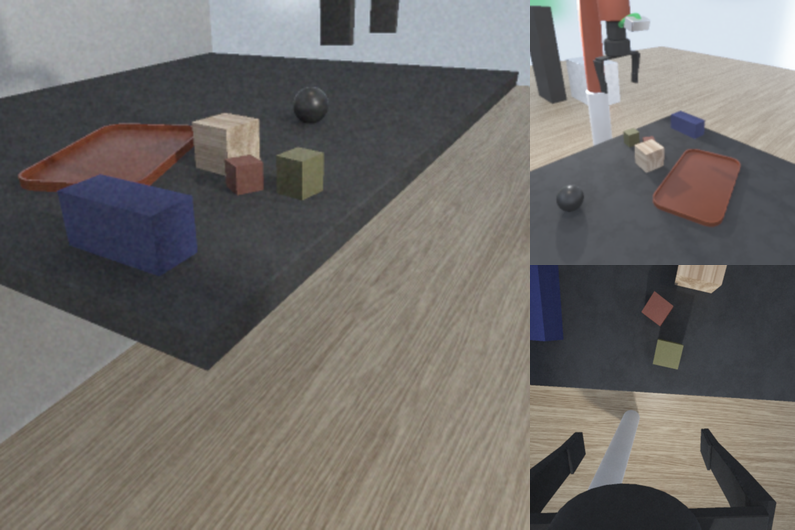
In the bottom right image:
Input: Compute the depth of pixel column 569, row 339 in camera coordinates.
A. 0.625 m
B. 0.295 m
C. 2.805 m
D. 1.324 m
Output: B
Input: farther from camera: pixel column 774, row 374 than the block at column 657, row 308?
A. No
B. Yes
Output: B
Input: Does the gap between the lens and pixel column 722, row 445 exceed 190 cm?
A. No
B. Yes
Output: A
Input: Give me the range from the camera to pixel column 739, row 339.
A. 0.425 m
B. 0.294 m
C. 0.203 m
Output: B
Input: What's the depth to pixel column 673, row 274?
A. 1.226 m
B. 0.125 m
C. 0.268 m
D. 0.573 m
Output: C
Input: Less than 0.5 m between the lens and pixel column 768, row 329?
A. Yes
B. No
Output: A
